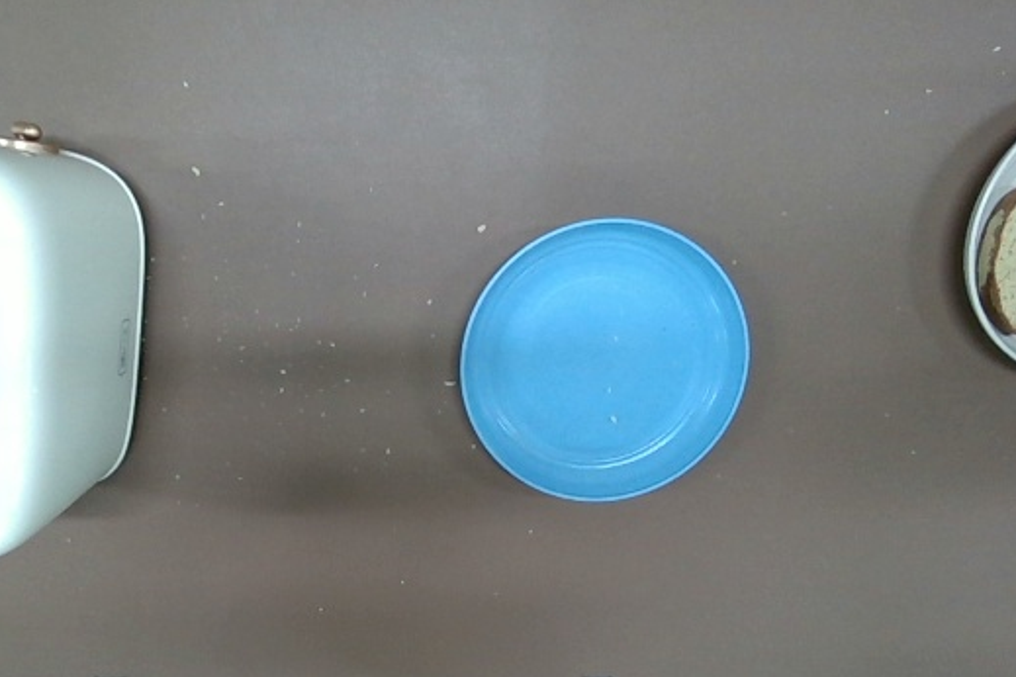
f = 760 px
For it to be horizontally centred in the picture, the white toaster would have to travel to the right.
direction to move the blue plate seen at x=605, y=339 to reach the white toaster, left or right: left
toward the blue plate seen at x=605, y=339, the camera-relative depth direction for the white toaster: farther
